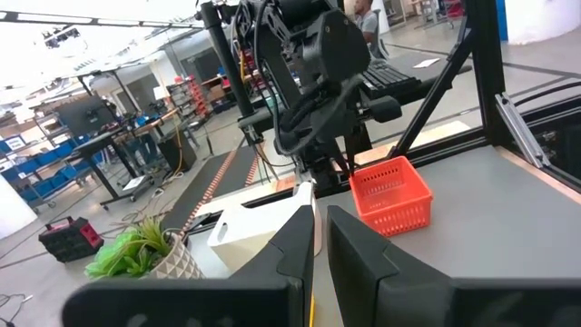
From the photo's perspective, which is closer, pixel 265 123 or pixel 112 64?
pixel 265 123

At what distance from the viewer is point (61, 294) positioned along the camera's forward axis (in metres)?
2.685

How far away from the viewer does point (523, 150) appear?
553 millimetres

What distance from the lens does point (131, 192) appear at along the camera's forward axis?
4.051 metres

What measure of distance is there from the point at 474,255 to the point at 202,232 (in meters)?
0.622

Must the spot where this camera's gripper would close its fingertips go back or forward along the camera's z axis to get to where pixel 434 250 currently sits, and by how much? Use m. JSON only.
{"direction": "forward", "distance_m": 0.344}

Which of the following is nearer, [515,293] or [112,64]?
[515,293]

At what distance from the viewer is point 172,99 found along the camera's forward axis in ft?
16.060

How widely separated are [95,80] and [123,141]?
134.3 centimetres

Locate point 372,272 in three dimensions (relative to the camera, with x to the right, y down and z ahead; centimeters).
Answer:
(1.6, 2.2, 6.0)

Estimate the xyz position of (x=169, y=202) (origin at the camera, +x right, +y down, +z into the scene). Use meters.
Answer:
(-1.442, 0.417, 3.420)

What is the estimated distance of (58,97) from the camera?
4694mm

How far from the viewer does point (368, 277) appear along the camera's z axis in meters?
0.062

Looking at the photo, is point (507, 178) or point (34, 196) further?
point (34, 196)

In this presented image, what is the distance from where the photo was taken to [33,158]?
4.619 m

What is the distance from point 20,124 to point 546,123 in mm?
6212

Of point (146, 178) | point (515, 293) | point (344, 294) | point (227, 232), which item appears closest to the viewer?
point (515, 293)

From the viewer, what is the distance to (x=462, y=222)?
0.480m

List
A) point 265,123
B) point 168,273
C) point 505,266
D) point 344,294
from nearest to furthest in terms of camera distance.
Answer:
point 344,294
point 505,266
point 168,273
point 265,123

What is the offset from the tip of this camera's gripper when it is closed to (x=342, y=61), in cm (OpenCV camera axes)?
(4.6, -13.7, 22.1)

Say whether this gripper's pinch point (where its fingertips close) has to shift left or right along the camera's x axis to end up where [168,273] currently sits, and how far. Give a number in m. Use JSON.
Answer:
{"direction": "left", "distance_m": 0.207}

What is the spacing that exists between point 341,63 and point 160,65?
5.483 metres

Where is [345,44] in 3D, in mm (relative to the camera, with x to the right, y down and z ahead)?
(59, -137, 329)

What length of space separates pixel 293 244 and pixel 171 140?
4.732m

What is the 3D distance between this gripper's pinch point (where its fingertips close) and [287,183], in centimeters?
71.3

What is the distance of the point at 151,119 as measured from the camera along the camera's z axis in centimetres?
460.6

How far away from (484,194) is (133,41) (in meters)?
5.631
